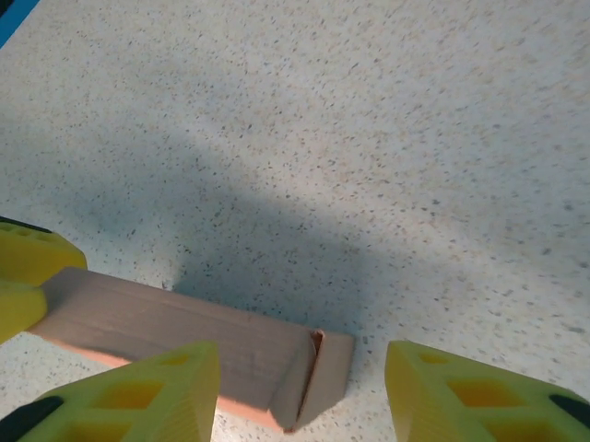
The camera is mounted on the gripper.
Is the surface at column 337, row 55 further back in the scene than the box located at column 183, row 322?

Yes.

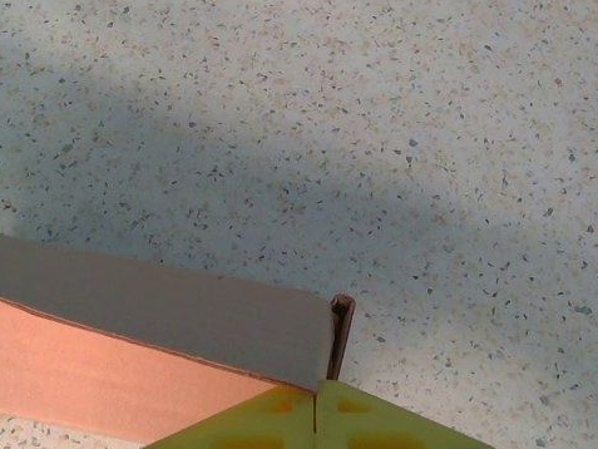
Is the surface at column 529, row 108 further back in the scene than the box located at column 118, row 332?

Yes.

